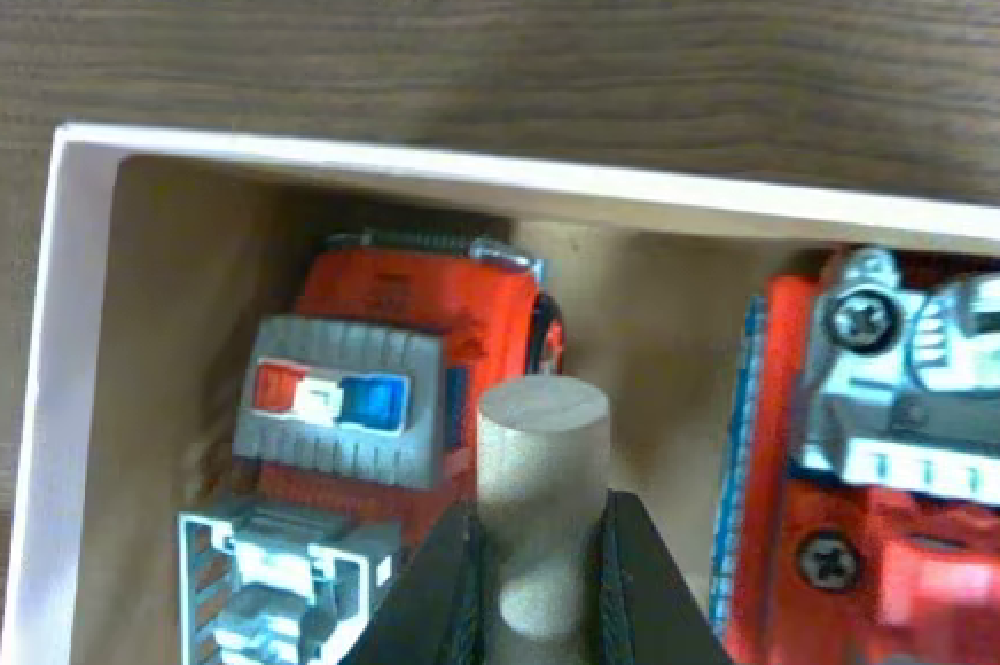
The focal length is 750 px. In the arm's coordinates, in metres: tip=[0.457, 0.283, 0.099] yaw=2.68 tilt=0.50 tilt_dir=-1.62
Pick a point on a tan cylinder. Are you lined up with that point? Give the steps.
Tan cylinder: at (542, 413)
Going straight down, the gripper lands at: (516, 538)
Error right in the picture ~ 0.005 m
Error up in the picture ~ 0.018 m
Picture right, in the arm's axes = (cos(yaw), sin(yaw)) = (cos(2.68), sin(2.68)) = (-0.895, 0.445)
Picture up, in the arm's axes = (-sin(yaw), cos(yaw)) = (-0.445, -0.895)
Move = error right * picture right + error up * picture up = 0.005 * (-0.895, 0.445) + 0.018 * (-0.445, -0.895) = (-0.012, -0.014) m
Target = tip + move = (0.457, 0.283) + (-0.012, -0.014) = (0.445, 0.269) m
Distance to move = sqrt((-0.012)**2 + (-0.014)**2) = 0.018 m
Lined up (within 0.02 m)? 0.018 < 0.02, so yes
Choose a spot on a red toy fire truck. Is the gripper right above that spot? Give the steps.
Red toy fire truck: at (946, 441)
Going straight down, the gripper lands at: (516, 538)
Error right in the picture ~ 0.064 m
Error up in the picture ~ 0.007 m
Picture right, in the arm's axes = (cos(yaw), sin(yaw)) = (cos(2.68), sin(2.68)) = (-0.895, 0.445)
Picture up, in the arm's axes = (-sin(yaw), cos(yaw)) = (-0.445, -0.895)
Move = error right * picture right + error up * picture up = 0.064 * (-0.895, 0.445) + 0.007 * (-0.445, -0.895) = (-0.060, 0.022) m
Target = tip + move = (0.457, 0.283) + (-0.060, 0.022) = (0.397, 0.305) m
Distance to move = sqrt((-0.060)**2 + 0.022**2) = 0.064 m
Lined up (within 0.02 m)? 0.064 >= 0.02, so no
